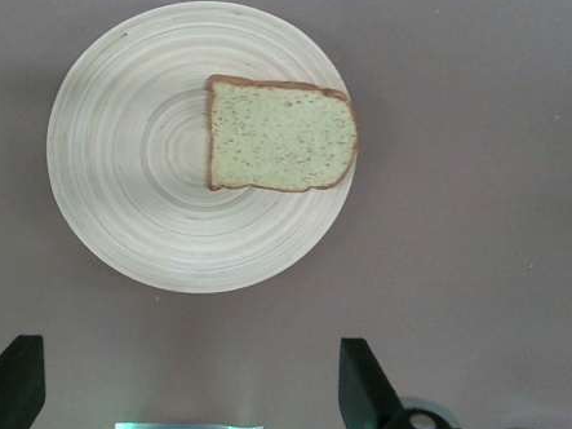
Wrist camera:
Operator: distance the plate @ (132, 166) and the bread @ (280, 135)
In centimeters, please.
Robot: 15.3cm
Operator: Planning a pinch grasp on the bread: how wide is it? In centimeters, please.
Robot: 14.2cm
